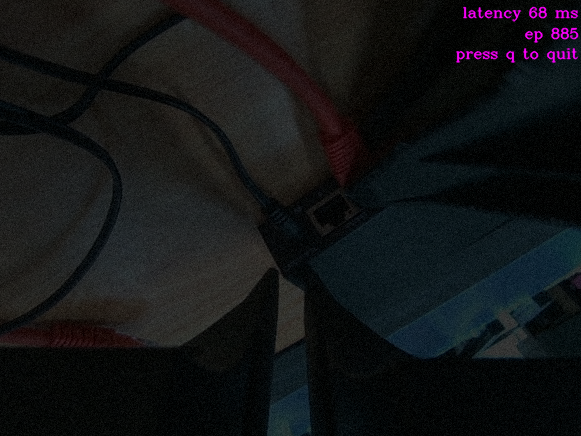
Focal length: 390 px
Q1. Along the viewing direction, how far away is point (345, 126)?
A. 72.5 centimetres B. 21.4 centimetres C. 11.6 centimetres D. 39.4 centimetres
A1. C

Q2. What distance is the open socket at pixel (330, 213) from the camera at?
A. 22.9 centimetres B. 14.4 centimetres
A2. B

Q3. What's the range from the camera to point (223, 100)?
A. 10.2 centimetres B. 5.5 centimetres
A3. A

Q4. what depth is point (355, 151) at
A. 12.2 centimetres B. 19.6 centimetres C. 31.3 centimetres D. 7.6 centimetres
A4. A

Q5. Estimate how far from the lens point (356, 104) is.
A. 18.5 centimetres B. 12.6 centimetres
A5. B

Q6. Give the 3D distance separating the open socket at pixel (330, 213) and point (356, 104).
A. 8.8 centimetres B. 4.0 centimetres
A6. B

